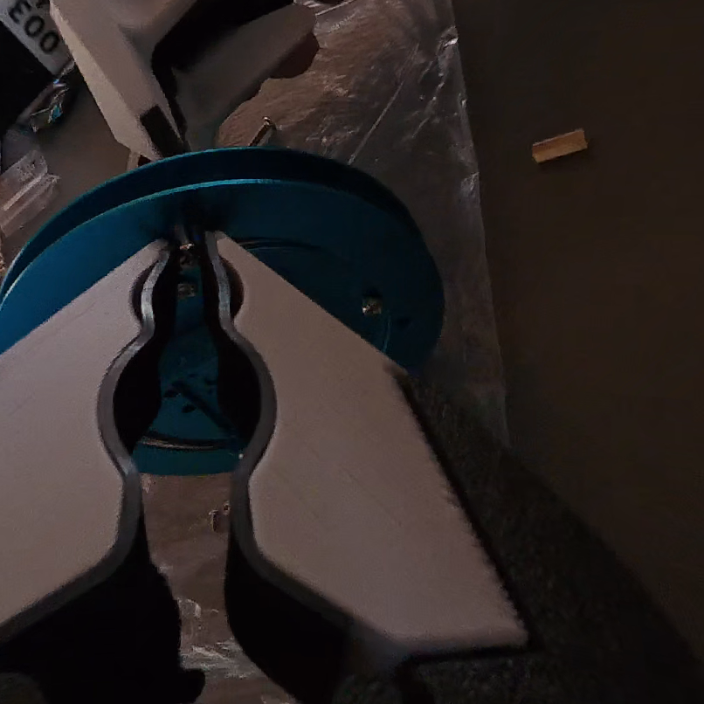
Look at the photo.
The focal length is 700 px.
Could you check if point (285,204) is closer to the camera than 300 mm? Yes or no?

Yes.

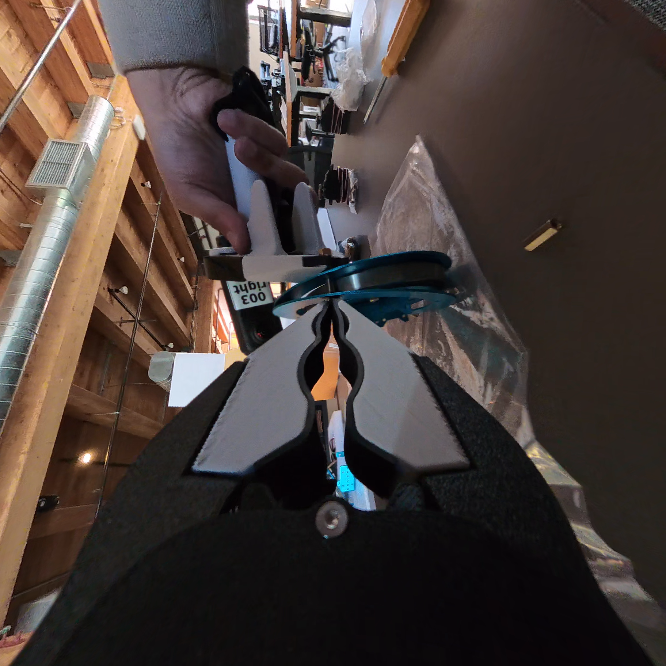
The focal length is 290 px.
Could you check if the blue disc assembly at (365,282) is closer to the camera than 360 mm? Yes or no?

Yes.

